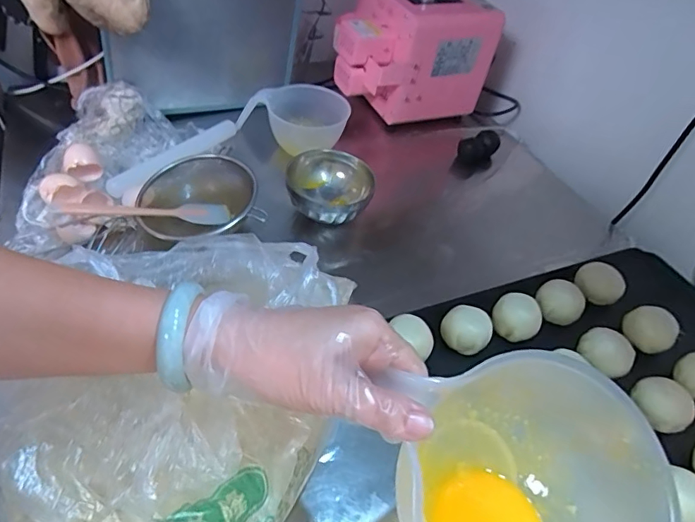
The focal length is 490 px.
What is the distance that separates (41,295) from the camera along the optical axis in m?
0.262

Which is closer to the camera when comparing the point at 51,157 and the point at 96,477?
the point at 96,477

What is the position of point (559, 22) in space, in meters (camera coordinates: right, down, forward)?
(0.404, -0.456, 0.950)

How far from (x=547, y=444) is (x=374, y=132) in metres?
0.605

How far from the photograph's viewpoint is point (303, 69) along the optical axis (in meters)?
0.981

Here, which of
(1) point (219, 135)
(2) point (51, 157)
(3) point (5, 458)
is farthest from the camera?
(1) point (219, 135)

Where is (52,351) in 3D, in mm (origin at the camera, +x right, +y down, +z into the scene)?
(-164, 50, 265)

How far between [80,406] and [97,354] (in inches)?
2.63

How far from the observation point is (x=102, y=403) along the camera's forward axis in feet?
1.024

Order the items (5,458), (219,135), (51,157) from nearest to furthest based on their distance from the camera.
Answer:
(5,458) < (51,157) < (219,135)

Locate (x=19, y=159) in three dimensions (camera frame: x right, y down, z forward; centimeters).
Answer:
(-55.1, -16.9, 77.8)

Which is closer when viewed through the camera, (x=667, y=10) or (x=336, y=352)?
(x=336, y=352)

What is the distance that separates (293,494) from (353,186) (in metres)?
0.392

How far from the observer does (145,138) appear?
27.08 inches

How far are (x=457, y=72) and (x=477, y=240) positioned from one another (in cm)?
29.0

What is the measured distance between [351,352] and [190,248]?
0.593 ft

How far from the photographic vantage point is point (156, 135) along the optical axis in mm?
696

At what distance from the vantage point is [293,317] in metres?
0.268

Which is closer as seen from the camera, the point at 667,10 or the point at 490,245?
the point at 490,245

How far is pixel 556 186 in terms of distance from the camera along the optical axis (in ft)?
2.568

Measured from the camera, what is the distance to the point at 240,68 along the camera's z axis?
0.778 meters

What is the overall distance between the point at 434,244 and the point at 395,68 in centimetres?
28.5

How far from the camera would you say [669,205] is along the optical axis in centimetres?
73.5
